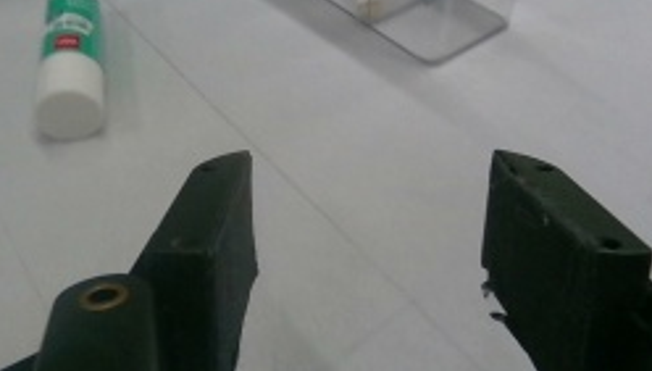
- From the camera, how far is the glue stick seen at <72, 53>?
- 22.7 centimetres
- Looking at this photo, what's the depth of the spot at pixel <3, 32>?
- 28.2 centimetres
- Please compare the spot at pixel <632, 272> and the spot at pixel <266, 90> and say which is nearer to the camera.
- The spot at pixel <632, 272>
